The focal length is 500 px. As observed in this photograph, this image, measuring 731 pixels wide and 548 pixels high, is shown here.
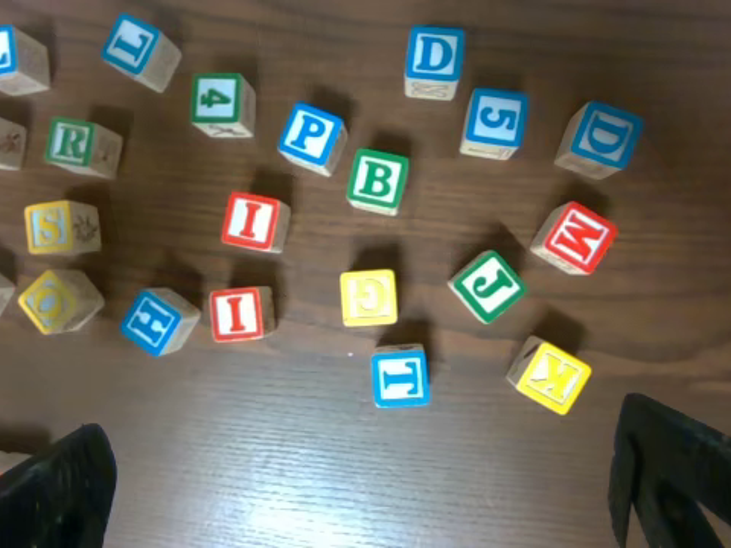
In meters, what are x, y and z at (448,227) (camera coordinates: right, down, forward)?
(0.050, -0.028, 0.304)

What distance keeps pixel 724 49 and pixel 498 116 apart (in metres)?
0.145

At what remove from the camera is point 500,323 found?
301 millimetres

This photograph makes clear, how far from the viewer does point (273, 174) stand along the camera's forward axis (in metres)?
0.313

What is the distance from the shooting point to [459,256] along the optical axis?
0.995 feet

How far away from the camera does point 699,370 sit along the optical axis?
291 mm

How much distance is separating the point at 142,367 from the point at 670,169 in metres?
0.349

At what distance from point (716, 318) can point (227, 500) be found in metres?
0.316

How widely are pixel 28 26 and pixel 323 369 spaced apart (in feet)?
1.015

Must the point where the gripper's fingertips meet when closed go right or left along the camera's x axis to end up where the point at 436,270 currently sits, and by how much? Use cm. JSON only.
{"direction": "right", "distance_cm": 4.6}

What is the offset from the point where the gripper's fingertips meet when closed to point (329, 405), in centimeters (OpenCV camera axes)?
(-1.9, 4.8, 21.4)

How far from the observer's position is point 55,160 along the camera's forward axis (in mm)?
294

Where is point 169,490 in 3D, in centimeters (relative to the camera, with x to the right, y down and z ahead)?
(-12.8, 14.2, 31.8)

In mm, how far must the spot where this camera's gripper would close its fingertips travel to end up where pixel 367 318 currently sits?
182

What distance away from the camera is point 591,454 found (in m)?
0.296

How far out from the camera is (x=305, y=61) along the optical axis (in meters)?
0.312

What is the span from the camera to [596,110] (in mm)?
268

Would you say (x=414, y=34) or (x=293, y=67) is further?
(x=293, y=67)

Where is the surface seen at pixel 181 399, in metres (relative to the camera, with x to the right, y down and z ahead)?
(-0.120, 0.082, 0.317)

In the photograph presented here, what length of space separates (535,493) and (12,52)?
0.420 metres

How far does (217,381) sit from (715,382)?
0.299 metres

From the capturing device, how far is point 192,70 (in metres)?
0.318

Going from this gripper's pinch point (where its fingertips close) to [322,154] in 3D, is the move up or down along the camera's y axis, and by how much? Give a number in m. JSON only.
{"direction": "up", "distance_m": 0.102}
